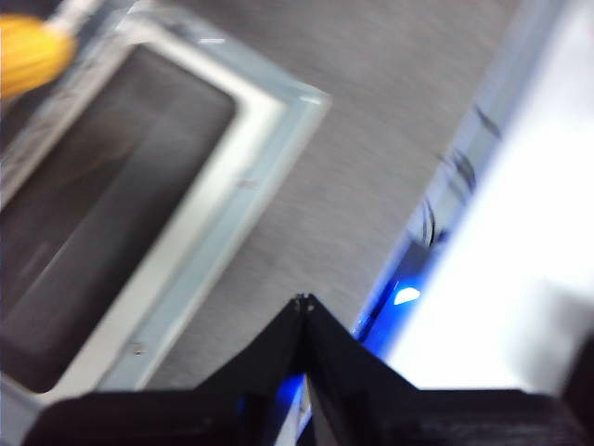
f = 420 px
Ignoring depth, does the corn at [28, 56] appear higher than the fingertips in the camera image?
yes
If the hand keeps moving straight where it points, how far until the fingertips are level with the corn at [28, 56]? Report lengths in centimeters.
approximately 15.9 centimeters
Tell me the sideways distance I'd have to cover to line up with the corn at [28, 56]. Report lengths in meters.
0.162 meters to the left
